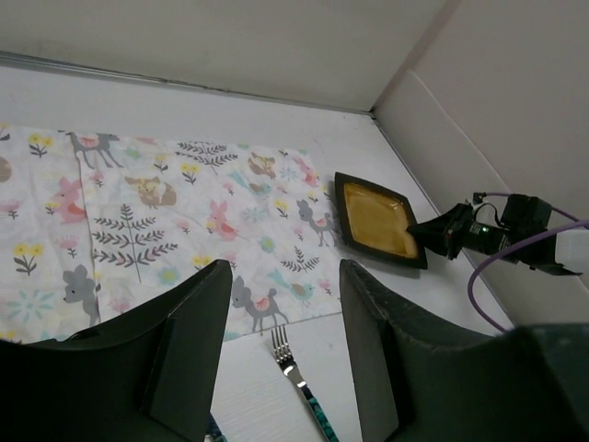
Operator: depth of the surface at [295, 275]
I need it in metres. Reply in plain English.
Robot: The surface at [295, 275] appears at a camera distance of 0.556 m.
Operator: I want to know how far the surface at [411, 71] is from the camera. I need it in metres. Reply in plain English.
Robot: The surface at [411, 71] lies at roughly 0.967 m from the camera.
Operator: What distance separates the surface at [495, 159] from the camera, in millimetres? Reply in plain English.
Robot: Seen from the camera, the surface at [495, 159] lies at a depth of 817 mm.
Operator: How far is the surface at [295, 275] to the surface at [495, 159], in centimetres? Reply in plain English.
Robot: A straight line from the surface at [295, 275] to the surface at [495, 159] would be 57.3 cm long.
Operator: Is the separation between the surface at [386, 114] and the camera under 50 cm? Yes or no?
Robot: no
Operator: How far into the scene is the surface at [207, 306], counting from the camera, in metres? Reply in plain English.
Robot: From where the picture was taken, the surface at [207, 306] is about 0.112 m away.
